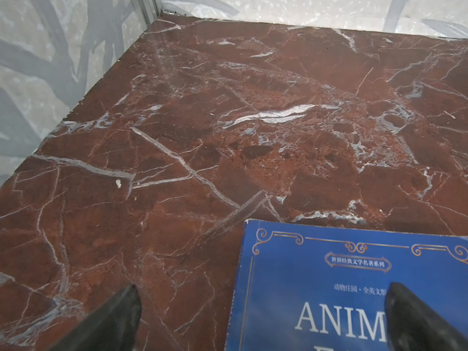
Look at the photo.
Input: I'm aiming for the blue book: left or right from here?
(a) right
(b) left
Output: (a)
Input: Project the fingertip-to-blue book vector onto the approach axis: how long is it?
Output: 2.2 centimeters
